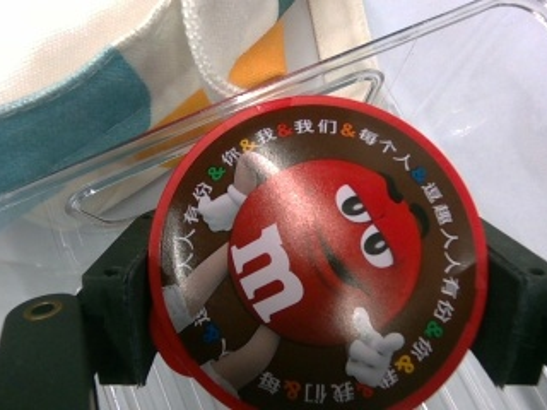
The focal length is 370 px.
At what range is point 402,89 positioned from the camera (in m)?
0.164

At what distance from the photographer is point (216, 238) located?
0.235 feet

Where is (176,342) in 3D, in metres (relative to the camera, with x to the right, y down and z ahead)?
(-0.018, 0.026, 0.069)

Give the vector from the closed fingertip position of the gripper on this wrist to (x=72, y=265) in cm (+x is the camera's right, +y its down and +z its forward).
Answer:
(-8.7, 1.7, 3.2)

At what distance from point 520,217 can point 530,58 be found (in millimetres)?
76

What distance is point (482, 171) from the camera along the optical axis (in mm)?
155

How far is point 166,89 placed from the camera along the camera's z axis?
0.310 ft

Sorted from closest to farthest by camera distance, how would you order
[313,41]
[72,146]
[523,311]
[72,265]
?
[523,311] → [72,146] → [72,265] → [313,41]

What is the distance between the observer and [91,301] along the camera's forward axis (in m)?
0.065

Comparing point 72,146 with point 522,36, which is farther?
point 522,36

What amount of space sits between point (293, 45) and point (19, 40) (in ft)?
0.358

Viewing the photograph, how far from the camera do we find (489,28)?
17.2 centimetres

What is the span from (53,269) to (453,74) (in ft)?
0.617

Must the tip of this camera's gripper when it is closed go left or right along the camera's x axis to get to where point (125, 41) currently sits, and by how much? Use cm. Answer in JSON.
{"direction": "left", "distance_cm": 3.8}

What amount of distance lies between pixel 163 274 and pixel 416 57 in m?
0.152

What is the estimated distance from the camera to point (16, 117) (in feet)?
0.238

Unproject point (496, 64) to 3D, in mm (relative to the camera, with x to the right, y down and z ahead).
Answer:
(101, -64, 167)

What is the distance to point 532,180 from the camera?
15.4 cm

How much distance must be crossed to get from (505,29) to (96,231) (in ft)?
0.662

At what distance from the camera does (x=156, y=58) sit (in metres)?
0.083

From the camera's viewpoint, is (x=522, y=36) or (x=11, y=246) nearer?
(x=11, y=246)

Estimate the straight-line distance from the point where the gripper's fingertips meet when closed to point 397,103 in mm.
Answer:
85

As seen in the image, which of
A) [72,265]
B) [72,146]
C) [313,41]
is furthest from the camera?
[313,41]

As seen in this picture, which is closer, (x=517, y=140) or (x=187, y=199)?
(x=187, y=199)

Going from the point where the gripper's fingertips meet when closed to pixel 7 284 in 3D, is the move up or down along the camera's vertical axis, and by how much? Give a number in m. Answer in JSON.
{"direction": "down", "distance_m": 0.025}

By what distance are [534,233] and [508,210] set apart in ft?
0.042

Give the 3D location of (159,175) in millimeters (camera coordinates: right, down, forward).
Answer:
(-46, -12, 151)
